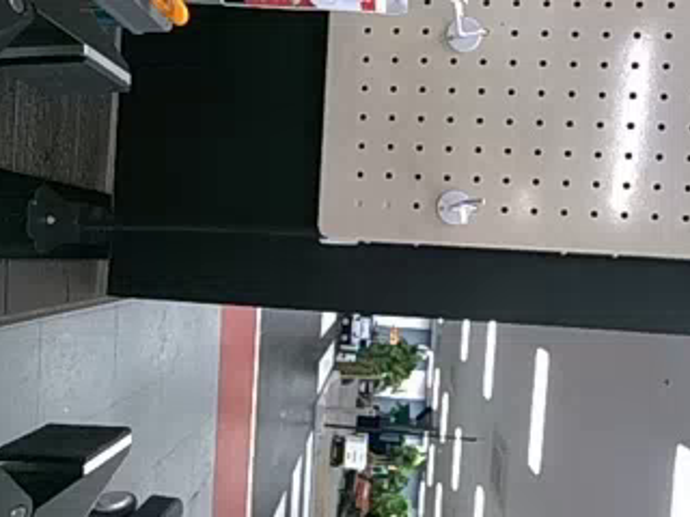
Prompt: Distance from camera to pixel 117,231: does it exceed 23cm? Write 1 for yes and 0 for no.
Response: 1

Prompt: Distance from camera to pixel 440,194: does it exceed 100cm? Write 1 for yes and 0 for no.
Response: 0

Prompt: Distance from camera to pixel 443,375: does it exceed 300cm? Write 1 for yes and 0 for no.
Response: 1

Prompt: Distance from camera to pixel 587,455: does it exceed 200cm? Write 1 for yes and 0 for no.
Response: 1

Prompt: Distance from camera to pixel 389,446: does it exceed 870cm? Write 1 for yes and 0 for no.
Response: 0

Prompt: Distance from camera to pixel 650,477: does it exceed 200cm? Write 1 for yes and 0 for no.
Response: 1

